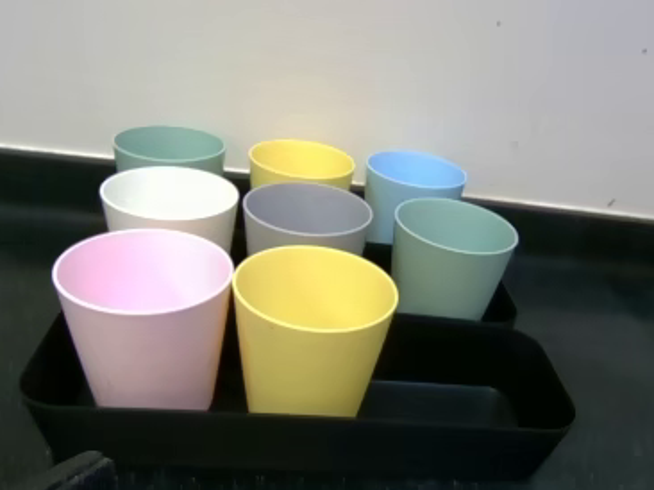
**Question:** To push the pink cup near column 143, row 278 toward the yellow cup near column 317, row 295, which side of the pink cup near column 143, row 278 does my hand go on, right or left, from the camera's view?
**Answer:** left

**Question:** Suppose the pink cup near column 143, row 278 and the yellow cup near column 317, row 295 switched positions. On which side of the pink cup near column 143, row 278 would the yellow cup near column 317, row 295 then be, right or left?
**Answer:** left

